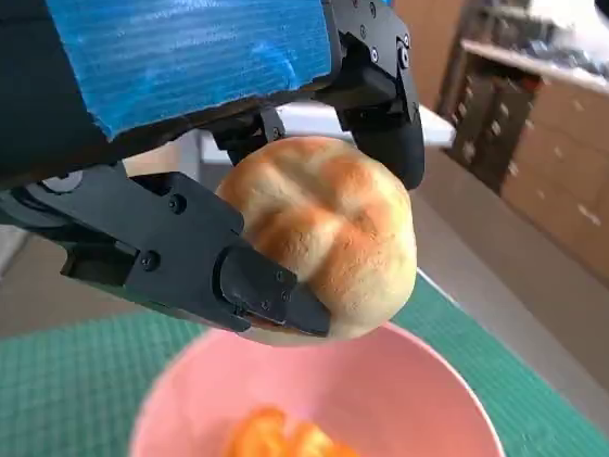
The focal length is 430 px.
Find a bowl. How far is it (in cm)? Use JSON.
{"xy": [380, 390], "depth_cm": 31.2}
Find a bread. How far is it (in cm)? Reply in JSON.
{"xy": [358, 229], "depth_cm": 12.3}
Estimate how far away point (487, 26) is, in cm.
317.0
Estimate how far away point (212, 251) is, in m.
0.09
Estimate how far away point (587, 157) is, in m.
2.26
